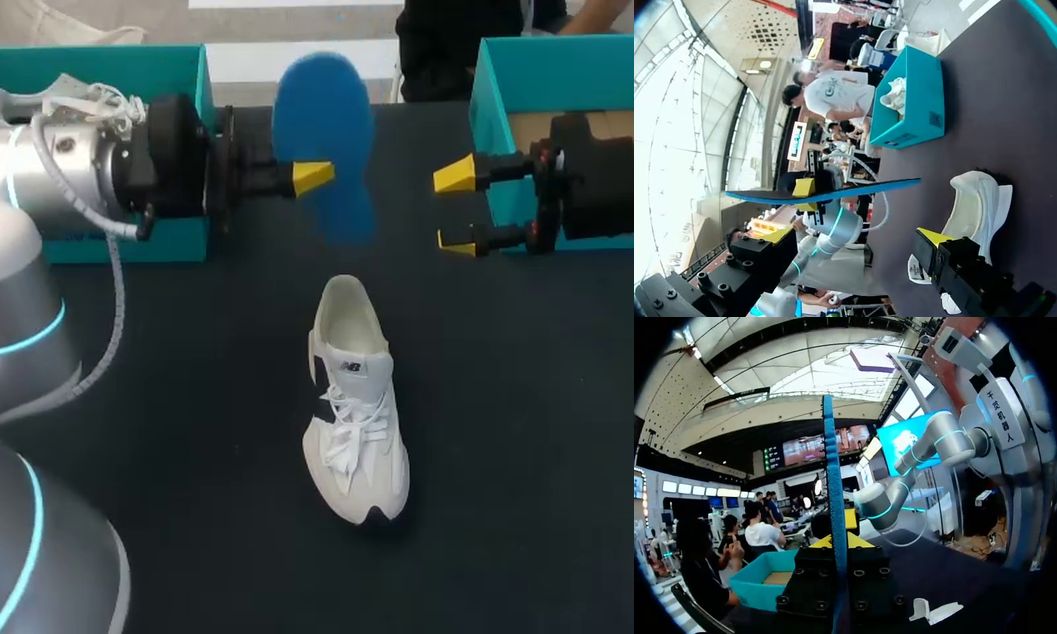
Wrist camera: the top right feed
Which of the spot at column 895, row 65 and the spot at column 975, row 181 is the camera farther from?
the spot at column 895, row 65
Which object has the greater depth, the spot at column 753, row 73 or the spot at column 884, row 118?
the spot at column 753, row 73
I wonder if the spot at column 785, row 123 is further away from the camera than the spot at column 903, row 279. Write 1 for yes and 0 for no.
1
I'd like the distance from the camera to the spot at column 946, row 257.
6.0 centimetres
distance the spot at column 884, row 118 and the spot at column 895, row 65
28.3 centimetres
